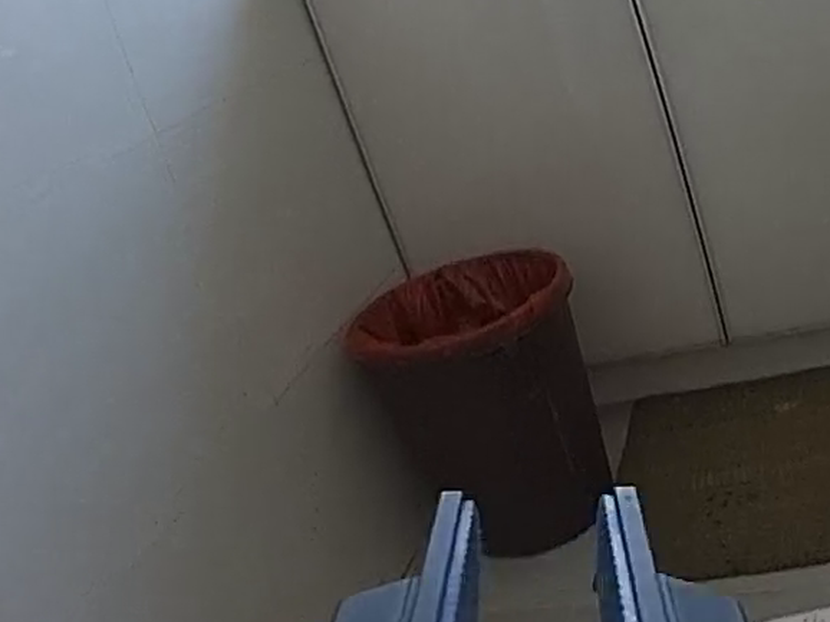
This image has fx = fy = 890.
For my lab report, what is the width of the lined waste bin?
Options: 31.1 cm | 43.9 cm | 22.0 cm | 62.0 cm
22.0 cm

How long is the lined waste bin, as best you can tell?
Options: 61.9 cm | 36.2 cm
36.2 cm

